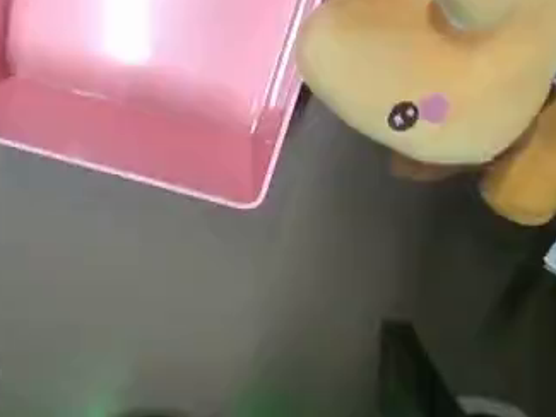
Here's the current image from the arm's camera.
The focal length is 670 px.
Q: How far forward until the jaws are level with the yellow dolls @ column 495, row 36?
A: The yellow dolls @ column 495, row 36: 201 millimeters.
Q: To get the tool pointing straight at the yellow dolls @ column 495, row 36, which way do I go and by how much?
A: Jog 146 millimeters right and 67 millimeters up.
